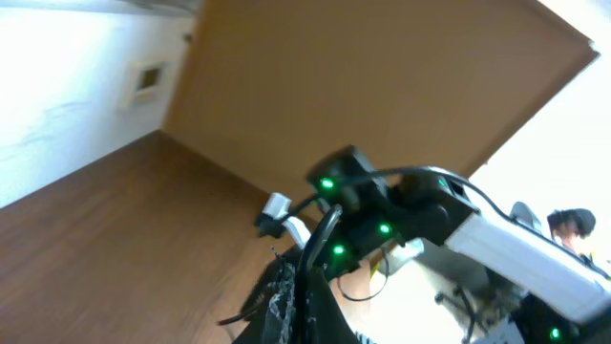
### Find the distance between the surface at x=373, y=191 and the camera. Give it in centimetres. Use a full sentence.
From the lens, the surface at x=373, y=191 is about 34.3 cm away.

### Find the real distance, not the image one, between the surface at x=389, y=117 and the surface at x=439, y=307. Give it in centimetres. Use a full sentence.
Measured in 3D, the distance from the surface at x=389, y=117 to the surface at x=439, y=307 is 238.5 cm.

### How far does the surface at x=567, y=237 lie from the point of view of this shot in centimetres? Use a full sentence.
In this image, the depth of the surface at x=567, y=237 is roughly 196.6 cm.

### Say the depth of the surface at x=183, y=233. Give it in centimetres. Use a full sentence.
The distance from the camera to the surface at x=183, y=233 is 71.1 cm.

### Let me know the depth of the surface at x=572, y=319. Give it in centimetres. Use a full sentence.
The surface at x=572, y=319 is at a depth of 34.5 cm.

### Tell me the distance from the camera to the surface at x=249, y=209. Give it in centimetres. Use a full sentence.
The image puts the surface at x=249, y=209 at a depth of 90.2 cm.

